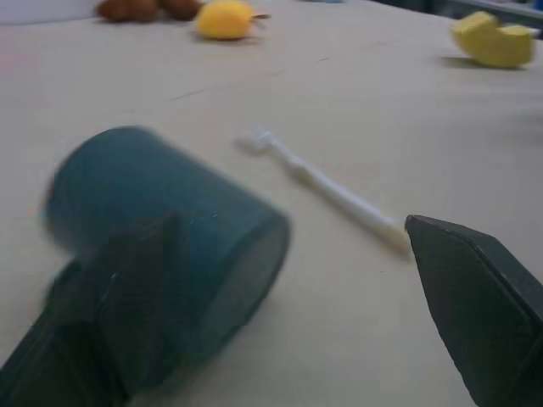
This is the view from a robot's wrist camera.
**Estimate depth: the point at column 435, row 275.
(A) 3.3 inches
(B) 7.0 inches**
A

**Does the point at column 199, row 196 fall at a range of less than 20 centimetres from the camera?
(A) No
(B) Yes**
B

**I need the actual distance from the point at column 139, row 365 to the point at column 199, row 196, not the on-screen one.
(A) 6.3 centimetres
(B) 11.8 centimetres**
A

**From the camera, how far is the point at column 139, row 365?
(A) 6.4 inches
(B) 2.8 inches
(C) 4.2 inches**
B

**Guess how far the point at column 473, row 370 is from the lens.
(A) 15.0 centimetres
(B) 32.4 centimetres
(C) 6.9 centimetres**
C

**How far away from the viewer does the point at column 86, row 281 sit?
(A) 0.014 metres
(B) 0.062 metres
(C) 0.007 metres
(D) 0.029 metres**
B

